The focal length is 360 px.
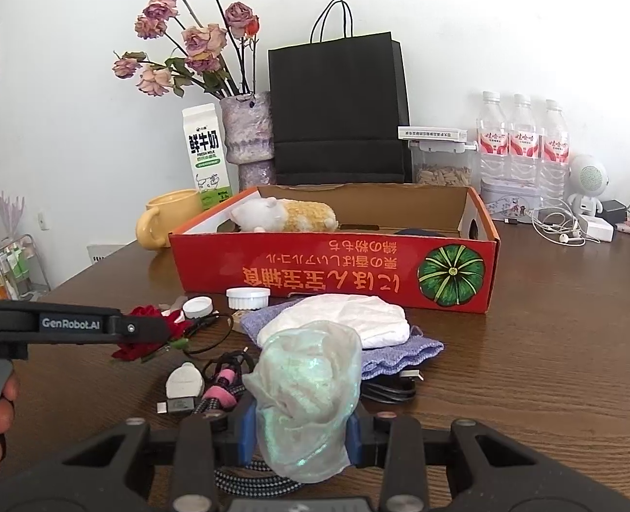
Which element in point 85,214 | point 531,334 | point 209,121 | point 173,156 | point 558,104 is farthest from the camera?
point 85,214

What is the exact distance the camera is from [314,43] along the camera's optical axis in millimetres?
603

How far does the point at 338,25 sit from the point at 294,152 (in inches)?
11.82

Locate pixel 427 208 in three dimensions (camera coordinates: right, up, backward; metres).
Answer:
(0.159, 0.071, -0.500)

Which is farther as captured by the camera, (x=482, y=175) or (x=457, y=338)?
(x=482, y=175)

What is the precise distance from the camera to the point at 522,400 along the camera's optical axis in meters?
0.20

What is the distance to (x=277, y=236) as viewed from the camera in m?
0.33

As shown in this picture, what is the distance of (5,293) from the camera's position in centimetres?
138.5

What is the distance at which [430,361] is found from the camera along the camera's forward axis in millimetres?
252

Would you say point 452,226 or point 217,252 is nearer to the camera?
point 217,252

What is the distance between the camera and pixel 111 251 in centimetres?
120.4

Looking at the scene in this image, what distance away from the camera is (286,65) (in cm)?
63.5

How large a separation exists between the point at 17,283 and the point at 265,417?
192.7cm

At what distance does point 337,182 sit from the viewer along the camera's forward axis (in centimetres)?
67.9

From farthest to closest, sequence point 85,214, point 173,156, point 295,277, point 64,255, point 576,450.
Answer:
point 64,255, point 85,214, point 173,156, point 295,277, point 576,450

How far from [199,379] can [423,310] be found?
20.1cm

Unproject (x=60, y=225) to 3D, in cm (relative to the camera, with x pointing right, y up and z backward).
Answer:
(-110.6, 18.0, -130.0)

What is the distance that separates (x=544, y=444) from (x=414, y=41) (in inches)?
27.92

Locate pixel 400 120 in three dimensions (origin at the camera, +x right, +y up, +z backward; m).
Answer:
(0.149, 0.240, -0.590)

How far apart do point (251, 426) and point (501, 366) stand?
20.9cm

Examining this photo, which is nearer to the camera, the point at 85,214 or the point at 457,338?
the point at 457,338

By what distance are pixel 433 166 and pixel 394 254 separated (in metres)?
0.37

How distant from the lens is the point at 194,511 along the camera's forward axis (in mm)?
47
